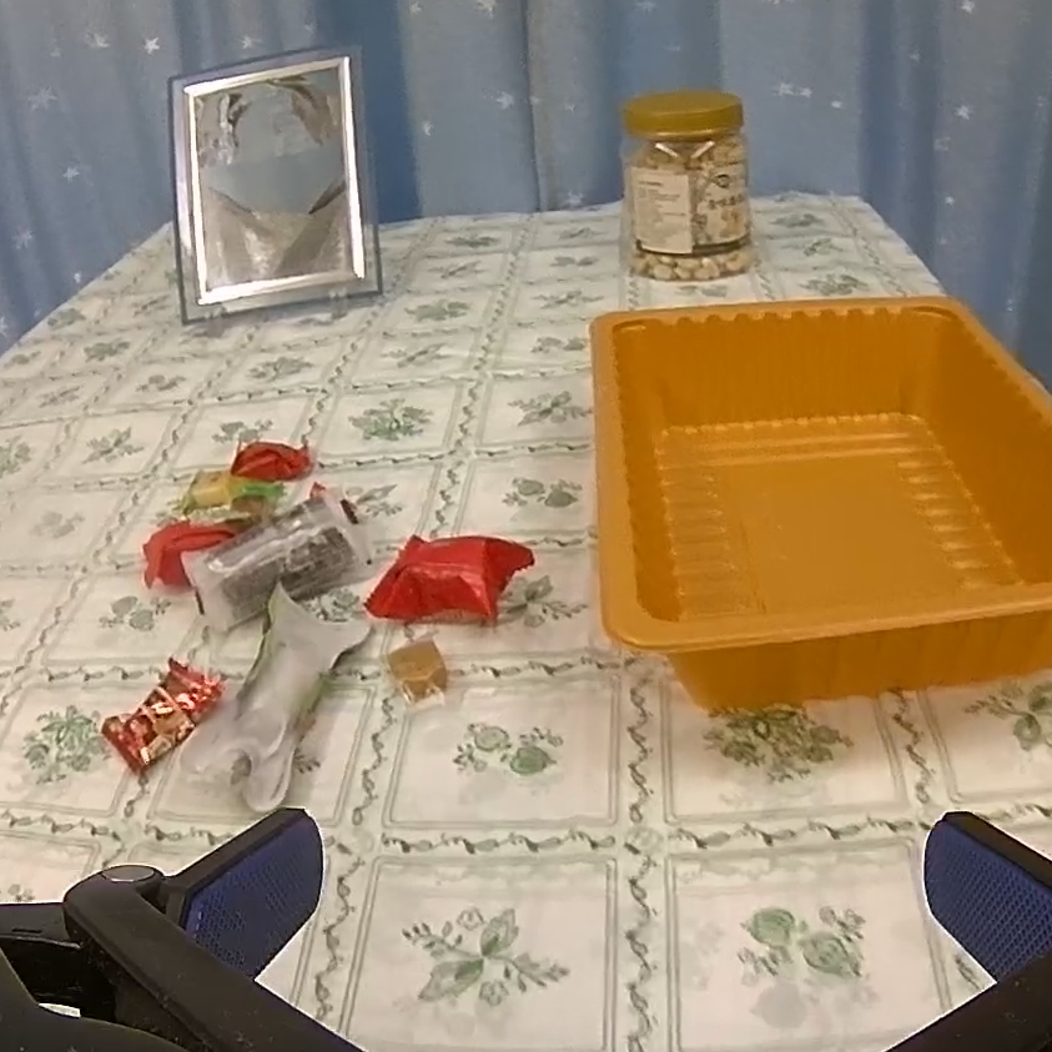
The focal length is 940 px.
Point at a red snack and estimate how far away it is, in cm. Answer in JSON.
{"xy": [441, 579], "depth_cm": 38.8}
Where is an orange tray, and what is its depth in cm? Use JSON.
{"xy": [844, 494], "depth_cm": 46.3}
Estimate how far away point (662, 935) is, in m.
0.28
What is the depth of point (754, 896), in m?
0.29
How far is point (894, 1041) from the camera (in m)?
0.24
